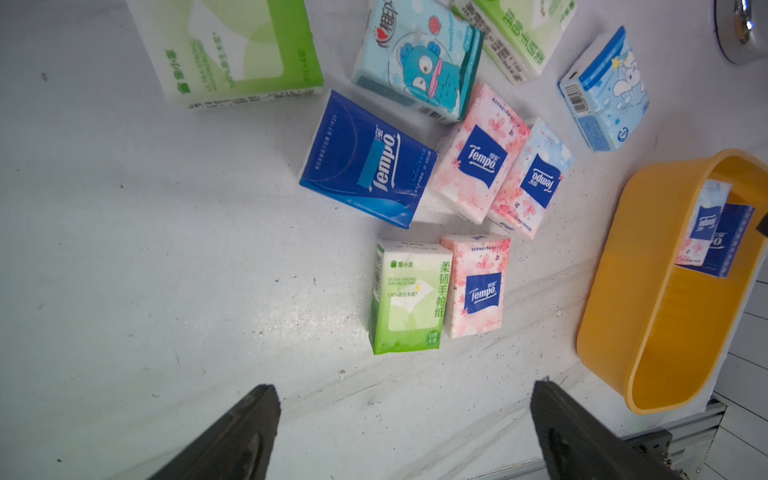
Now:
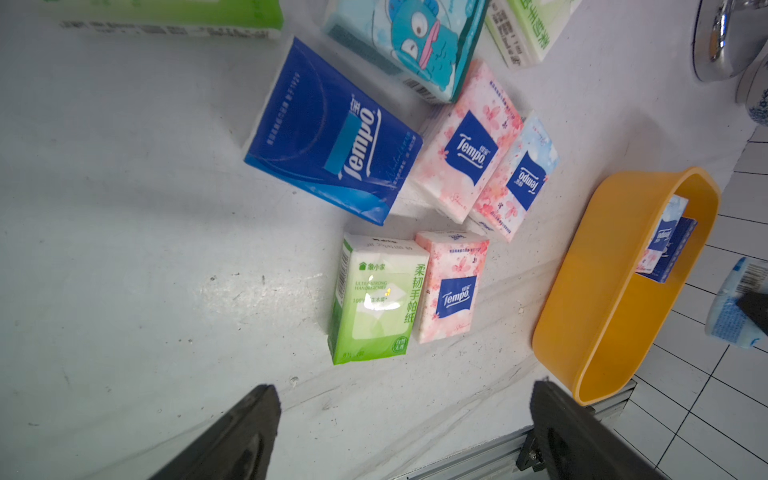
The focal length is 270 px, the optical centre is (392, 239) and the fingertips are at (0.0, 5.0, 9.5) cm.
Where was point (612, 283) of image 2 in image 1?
[652, 277]
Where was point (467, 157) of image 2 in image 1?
[479, 164]
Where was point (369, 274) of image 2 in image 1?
[399, 271]
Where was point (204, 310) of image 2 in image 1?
[270, 307]
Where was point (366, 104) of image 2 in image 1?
[388, 131]
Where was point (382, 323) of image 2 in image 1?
[414, 316]
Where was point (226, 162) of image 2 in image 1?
[285, 188]
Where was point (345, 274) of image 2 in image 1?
[380, 272]
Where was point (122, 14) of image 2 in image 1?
[223, 93]
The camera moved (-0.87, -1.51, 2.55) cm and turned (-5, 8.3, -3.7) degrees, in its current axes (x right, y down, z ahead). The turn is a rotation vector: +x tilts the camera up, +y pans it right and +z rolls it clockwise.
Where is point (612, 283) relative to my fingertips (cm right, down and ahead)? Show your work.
Same point in image 1: (652, 277)
Lens distortion: small
Without the rotation = (652, 277) rotated by (5, -8.3, 3.7) degrees = (582, 264)
Disparity in x = 582 - 612 = -30 px
Pixels from centre = 582 - 392 = 190 px
Depth = (focal length * move right - pixels from centre * move ahead) / disparity = (270 * (-0.87) - 190 * 2.55) / (-30) = (-234.9 - 484.5) / (-30) = -719.4 / (-30) = 24.0 cm
Right of the camera ≈ 19.5 cm
Down from the camera ≈ 3.6 cm
Offset = (right, down, depth) - fingertips = (19.5, 3.6, 24.0) - (0.0, 5.0, 9.5) = (19.5, -1.4, 14.5) cm
Between the fingers? no
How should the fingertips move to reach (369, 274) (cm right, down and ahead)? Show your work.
Same point in image 1: (399, 271)
Lens distortion: small
Without the rotation = (399, 271) rotated by (5, -8.3, 3.7) degrees = (358, 247)
Disparity in y = 247 - 274 = -27 px
Pixels from centre = 247 - 239 = 8 px
Depth = (focal length * move down - pixels from centre * move ahead) / disparity = (270 * (-1.51) - 8 * 2.55) / (-27) = (-407.7 - 20.4) / (-27) = -428.1 / (-27) = 15.9 cm
Right of the camera ≈ -1.4 cm
Down from the camera ≈ 1.9 cm
Offset = (right, down, depth) - fingertips = (-1.4, 1.9, 15.9) - (0.0, 5.0, 9.5) = (-1.4, -3.1, 6.4) cm
Between the fingers? no
